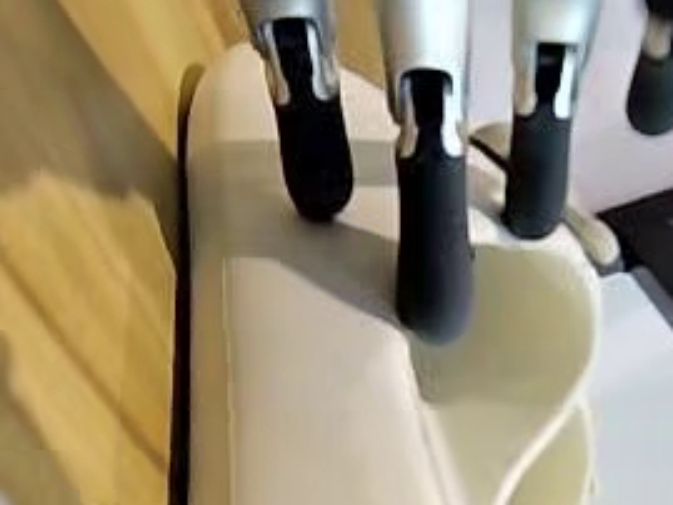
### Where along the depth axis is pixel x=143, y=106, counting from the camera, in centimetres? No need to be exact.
15

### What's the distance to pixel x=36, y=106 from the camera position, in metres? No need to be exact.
0.11

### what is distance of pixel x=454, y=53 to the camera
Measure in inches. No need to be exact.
4

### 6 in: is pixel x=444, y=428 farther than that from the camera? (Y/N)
N.

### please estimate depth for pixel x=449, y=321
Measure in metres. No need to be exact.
0.12

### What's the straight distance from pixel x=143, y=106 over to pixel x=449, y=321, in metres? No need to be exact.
0.07

